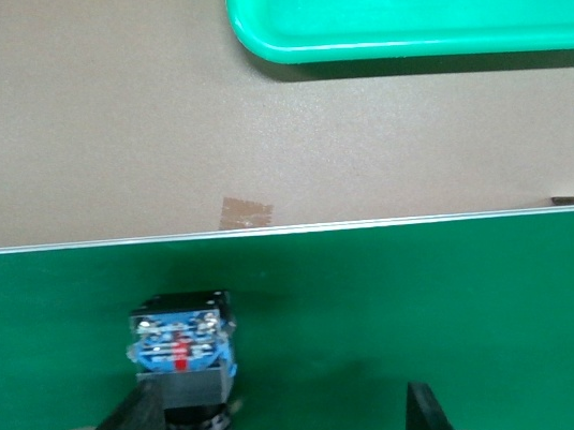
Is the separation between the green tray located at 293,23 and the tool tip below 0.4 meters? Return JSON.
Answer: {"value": true}
